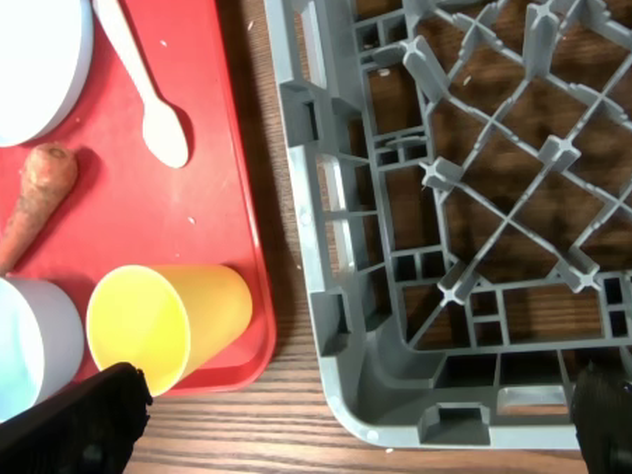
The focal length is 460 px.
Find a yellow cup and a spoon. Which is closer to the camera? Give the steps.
Yellow cup: at (139, 319), depth ≈ 29.3 cm
Spoon: at (163, 132), depth ≈ 34.2 cm
Compare the depths: 29.3 < 34.2
Closer to the camera: yellow cup
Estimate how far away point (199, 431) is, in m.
0.351
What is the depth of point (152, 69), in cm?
34.8
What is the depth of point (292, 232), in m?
0.316
